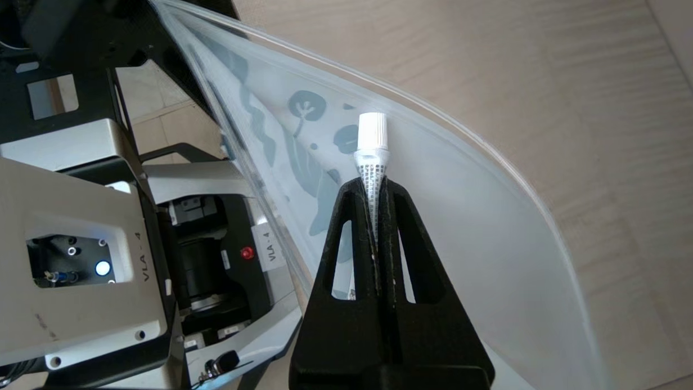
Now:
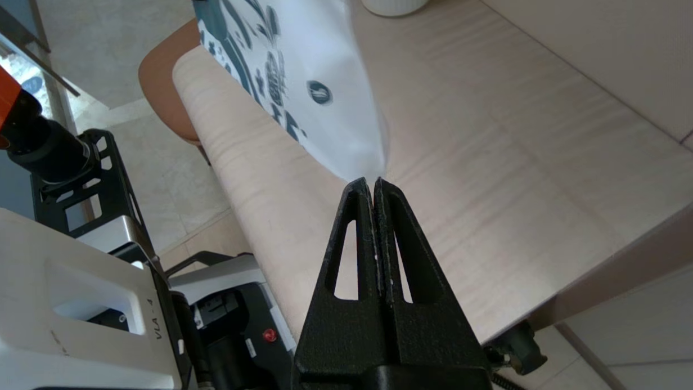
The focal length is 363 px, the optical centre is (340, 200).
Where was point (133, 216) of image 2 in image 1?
[119, 119]
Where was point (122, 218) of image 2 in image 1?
[106, 122]
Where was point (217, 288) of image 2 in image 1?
[197, 191]
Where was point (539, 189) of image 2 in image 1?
[633, 295]
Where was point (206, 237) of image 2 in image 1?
[186, 116]
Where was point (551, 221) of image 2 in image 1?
[634, 336]
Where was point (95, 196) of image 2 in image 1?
[69, 77]
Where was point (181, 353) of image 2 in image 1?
[168, 294]
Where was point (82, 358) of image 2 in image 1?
[71, 337]
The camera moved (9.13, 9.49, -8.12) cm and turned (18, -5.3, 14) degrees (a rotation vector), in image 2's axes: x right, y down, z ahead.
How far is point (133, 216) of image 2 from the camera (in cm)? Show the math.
Same point in image 1: (119, 119)
Lens distortion: small
Corrected for the turn = (119, 119) rotated by (-18, 5.3, -14) degrees = (163, 284)
Disparity in y = 284 - 216 = 68 px
Pixels from centre = 284 - 200 = 84 px
Depth = (focal length × move down - pixels from centre × move ahead) / disparity = (363 × 9.49 - 84 × (-8.12)) / 68 = (3444.87 - (-682.08)) / 68 = 4126.95 / 68 = 60.7 cm
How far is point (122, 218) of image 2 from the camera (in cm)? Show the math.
Same point in image 1: (106, 122)
Lens distortion: small
Corrected for the turn = (106, 122) rotated by (-18, 5.3, -14) degrees = (152, 290)
Disparity in y = 290 - 218 = 72 px
Pixels from centre = 290 - 200 = 90 px
Depth = (focal length × move down - pixels from centre × move ahead) / disparity = (363 × 9.49 - 90 × (-8.12)) / 72 = (3444.87 - (-730.8)) / 72 = 4175.67 / 72 = 58.0 cm
